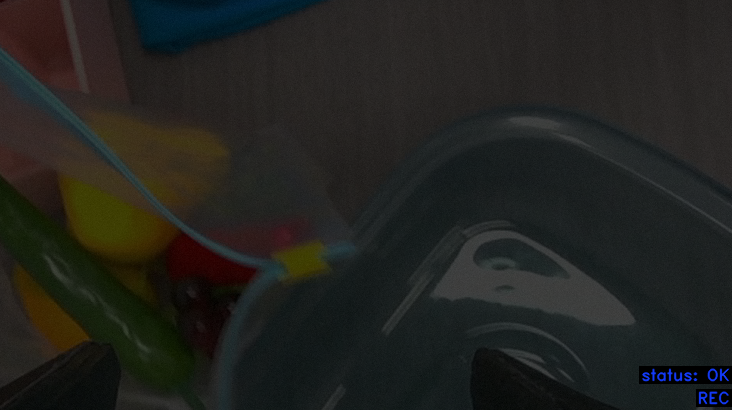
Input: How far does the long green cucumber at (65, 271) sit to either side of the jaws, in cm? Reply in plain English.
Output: Roughly 10.8 centimetres to the left for the long green cucumber at (65, 271).
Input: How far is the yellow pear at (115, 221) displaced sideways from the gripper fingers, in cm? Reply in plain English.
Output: Best guess: 8.5 centimetres to the left.
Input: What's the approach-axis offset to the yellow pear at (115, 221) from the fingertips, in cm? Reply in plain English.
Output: 12.3 centimetres along the approach axis.
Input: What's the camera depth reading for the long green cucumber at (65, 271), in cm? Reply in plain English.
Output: Depth: 28.3 centimetres.
